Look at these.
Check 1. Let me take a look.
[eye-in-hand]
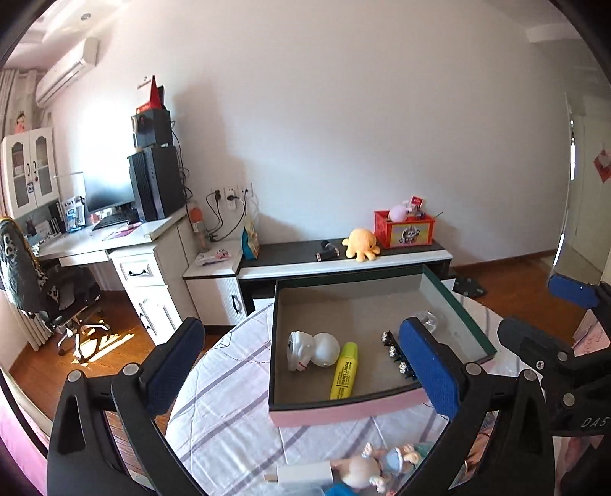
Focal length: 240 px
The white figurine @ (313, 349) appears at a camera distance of 0.28 metres.
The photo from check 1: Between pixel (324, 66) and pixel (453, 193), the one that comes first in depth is pixel (324, 66).
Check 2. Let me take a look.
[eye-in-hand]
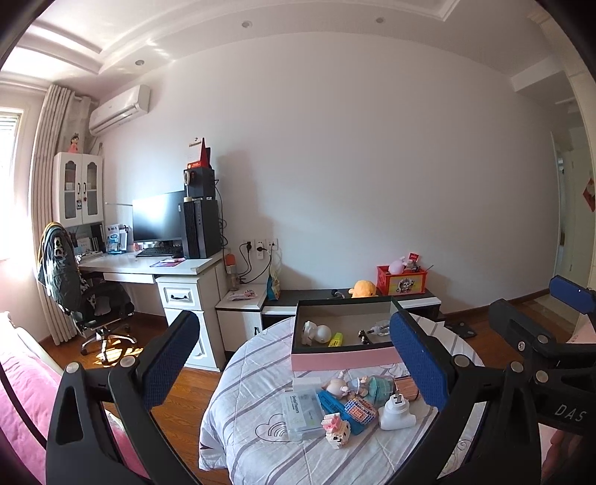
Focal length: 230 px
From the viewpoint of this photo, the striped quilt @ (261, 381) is 0.39 metres away.
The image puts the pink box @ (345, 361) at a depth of 0.41 metres.
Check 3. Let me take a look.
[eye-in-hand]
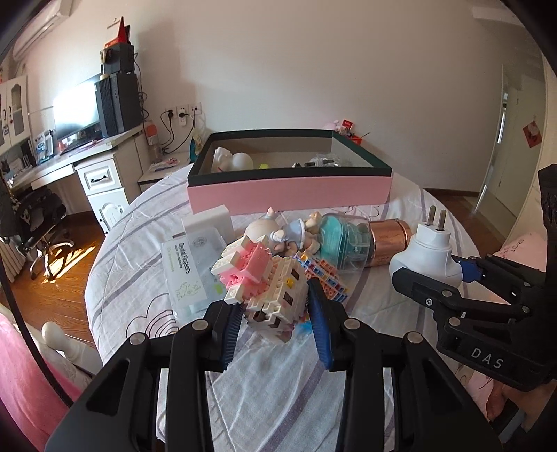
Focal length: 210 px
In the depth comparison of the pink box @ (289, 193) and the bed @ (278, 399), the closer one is the bed.
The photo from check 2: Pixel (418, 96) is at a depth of 1.41 metres.
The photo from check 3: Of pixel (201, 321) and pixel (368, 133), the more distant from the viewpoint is pixel (368, 133).
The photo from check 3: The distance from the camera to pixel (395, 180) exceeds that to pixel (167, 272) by 0.21 metres.
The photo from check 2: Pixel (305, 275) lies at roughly 1.70 metres from the camera.
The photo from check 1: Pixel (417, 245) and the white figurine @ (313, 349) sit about 1.23 metres from each other.
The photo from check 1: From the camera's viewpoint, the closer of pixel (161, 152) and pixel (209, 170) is pixel (161, 152).
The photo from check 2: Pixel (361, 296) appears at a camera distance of 1.38 metres.
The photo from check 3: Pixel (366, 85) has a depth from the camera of 1.23 metres.
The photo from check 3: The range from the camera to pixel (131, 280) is 0.18 metres.
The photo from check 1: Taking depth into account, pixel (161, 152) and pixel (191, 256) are 0.60 metres apart.
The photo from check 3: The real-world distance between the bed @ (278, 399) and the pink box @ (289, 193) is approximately 0.23 metres.
